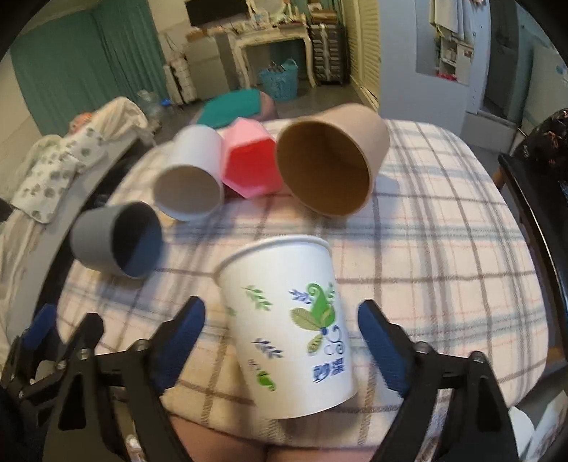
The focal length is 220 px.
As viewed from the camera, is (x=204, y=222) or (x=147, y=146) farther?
(x=147, y=146)

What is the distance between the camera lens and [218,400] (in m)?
0.113

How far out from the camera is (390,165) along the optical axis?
229mm

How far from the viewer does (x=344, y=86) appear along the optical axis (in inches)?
74.56

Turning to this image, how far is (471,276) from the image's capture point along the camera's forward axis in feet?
0.438

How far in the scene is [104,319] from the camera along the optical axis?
0.526 feet

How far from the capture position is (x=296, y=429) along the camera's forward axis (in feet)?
0.315

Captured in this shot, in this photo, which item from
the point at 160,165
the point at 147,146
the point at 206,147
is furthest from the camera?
the point at 147,146

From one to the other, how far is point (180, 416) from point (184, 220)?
18.5 cm

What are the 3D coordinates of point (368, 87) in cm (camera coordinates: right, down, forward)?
(62.6, -107.0, 131.6)

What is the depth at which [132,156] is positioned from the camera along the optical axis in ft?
4.811

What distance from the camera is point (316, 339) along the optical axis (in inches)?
3.36

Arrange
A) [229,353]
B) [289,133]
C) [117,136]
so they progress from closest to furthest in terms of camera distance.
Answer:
[229,353], [289,133], [117,136]

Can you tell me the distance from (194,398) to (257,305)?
0.102 metres

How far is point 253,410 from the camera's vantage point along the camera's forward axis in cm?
10.7

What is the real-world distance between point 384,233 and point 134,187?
35.9 cm

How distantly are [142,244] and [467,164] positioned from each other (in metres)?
0.411

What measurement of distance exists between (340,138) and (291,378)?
0.217 m

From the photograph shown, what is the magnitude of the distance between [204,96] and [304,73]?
1.171 metres

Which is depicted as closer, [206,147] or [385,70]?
[206,147]

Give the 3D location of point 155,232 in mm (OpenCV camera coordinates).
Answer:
(-131, 1, 201)

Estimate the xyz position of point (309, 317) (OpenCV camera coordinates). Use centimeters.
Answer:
(1.1, 3.6, 8.9)

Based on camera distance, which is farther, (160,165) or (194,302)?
(160,165)
